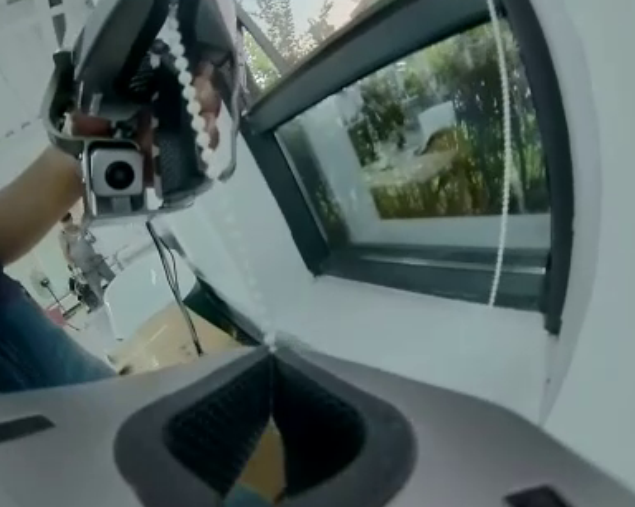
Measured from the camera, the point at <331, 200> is 100.6 cm away.
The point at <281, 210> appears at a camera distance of 85.2 cm.
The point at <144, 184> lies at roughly 13.4 cm from the camera.
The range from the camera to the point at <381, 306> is 71.1 cm.
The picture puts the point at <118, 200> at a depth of 12.4 cm.
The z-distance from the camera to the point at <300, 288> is 93.3 cm.
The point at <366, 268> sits 84.7 cm from the camera.
